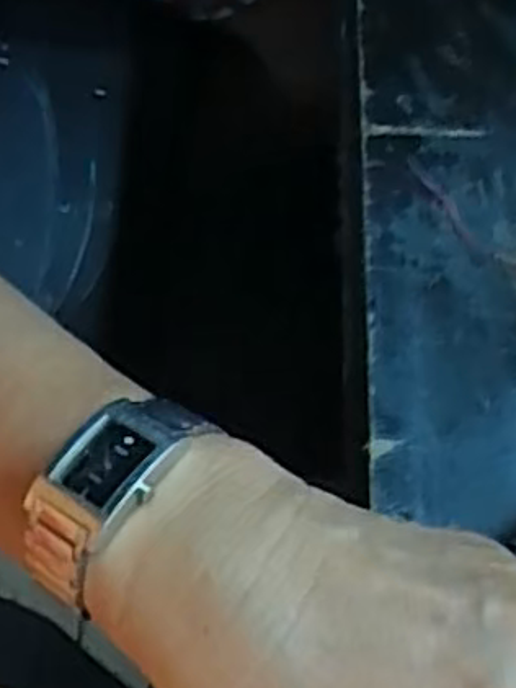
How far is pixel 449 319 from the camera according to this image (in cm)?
34.4

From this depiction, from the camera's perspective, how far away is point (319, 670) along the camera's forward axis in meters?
0.197

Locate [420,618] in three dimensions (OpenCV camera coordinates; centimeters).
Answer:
(3.4, 5.8, 20.2)

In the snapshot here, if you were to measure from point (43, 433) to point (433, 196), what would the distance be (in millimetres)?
192

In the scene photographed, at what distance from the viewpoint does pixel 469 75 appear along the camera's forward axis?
0.393 meters

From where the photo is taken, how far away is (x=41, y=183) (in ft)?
1.853

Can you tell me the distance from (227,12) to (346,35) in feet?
0.932

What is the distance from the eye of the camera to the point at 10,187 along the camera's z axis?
570 millimetres

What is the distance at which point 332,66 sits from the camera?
26.68 inches

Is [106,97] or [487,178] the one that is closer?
[487,178]

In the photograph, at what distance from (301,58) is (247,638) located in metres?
0.552

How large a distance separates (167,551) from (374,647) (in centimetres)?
4.9

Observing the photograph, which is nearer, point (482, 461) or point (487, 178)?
point (482, 461)

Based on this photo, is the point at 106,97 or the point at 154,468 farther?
the point at 106,97

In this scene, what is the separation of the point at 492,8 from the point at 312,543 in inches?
11.09

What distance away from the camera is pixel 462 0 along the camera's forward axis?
16.14 inches

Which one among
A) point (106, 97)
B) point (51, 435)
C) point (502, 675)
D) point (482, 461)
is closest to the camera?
point (502, 675)

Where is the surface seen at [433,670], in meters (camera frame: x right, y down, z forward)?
(0.036, 0.066, 0.195)

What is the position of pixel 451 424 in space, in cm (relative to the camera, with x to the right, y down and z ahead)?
(6.6, 2.7, 32.9)

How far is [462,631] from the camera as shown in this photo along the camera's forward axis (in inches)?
7.88

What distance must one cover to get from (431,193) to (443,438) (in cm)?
10.0

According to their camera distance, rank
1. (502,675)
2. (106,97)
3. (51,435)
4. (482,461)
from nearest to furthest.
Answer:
1. (502,675)
2. (51,435)
3. (482,461)
4. (106,97)

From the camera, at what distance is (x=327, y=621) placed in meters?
0.202
